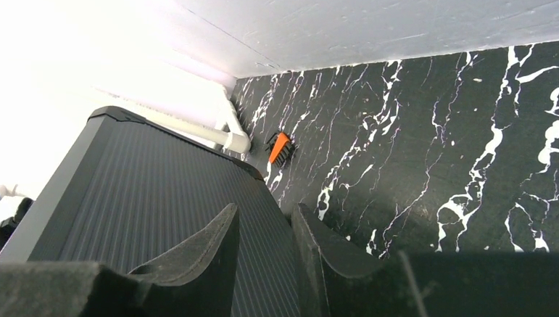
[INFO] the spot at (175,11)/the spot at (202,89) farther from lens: the spot at (202,89)
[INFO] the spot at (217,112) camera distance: 94.5 centimetres
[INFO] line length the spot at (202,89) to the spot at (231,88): 8.5 centimetres
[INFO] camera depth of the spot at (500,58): 24.8 centimetres
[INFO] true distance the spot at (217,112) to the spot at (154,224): 74.9 centimetres
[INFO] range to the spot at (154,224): 22.6 centimetres
